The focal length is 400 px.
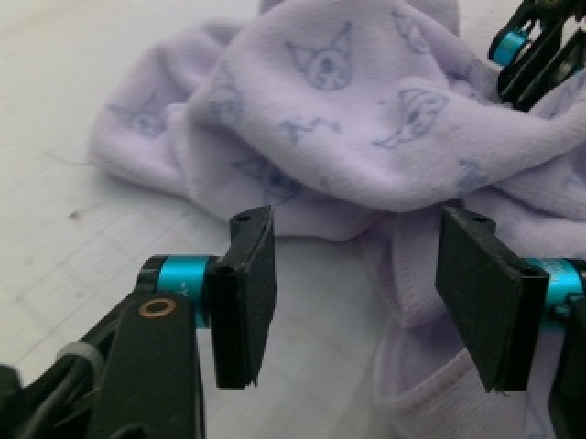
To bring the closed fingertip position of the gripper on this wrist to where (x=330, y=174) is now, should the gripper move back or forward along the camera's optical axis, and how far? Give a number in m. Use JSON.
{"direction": "forward", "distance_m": 0.020}

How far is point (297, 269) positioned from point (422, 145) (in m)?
0.08

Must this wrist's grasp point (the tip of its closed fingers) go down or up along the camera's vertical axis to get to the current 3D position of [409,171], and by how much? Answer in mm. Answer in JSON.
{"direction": "up", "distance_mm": 23}

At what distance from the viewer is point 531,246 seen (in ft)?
0.36

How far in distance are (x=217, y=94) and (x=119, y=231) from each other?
0.08m

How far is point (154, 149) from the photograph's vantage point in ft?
0.67

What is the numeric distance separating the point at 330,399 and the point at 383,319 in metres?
0.04

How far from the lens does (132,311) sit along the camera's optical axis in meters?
0.07

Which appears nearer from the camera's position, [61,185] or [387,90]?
[387,90]

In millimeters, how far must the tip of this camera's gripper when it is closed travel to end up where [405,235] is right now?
53

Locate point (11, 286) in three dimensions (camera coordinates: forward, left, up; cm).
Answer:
(17.2, 11.7, -2.8)

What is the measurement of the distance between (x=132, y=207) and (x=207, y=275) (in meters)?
0.14

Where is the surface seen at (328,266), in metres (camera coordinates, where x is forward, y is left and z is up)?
(0.173, -0.016, -0.020)

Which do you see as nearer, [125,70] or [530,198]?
[530,198]

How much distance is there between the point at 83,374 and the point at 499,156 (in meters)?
0.11

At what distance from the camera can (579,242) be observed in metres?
0.10

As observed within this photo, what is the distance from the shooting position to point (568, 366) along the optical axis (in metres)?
0.07

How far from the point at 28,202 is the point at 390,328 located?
180 millimetres

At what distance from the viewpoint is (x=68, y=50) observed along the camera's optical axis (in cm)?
28.1

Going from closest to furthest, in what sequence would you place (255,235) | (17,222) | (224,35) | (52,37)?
(255,235) → (17,222) → (224,35) → (52,37)

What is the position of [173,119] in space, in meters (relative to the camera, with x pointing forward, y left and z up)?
(0.201, 0.059, 0.049)

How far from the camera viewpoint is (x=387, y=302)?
0.525 ft

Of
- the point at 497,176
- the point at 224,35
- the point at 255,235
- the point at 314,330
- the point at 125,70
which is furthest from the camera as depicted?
the point at 125,70

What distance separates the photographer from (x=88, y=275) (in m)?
0.17

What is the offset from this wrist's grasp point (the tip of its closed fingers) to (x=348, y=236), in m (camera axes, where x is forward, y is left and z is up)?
(0.062, -0.008, 0.000)

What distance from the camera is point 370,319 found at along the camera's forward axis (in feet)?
0.52

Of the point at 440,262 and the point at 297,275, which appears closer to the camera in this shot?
the point at 440,262
